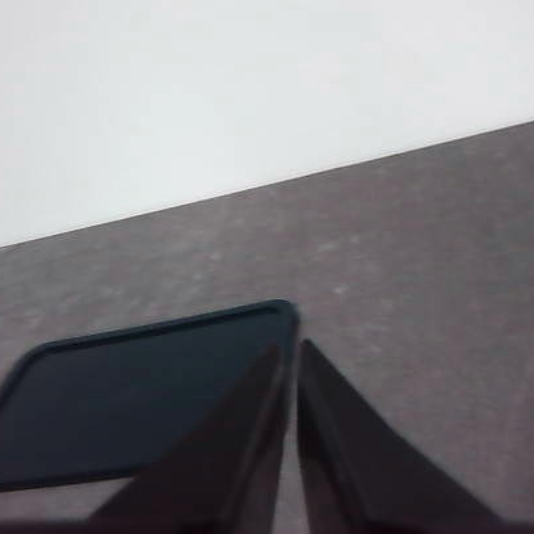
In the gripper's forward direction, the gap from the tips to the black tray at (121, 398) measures 0.275 meters.
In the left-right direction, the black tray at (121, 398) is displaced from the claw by 0.129 meters left.
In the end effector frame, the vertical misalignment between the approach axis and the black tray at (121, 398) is 0.225 meters down.
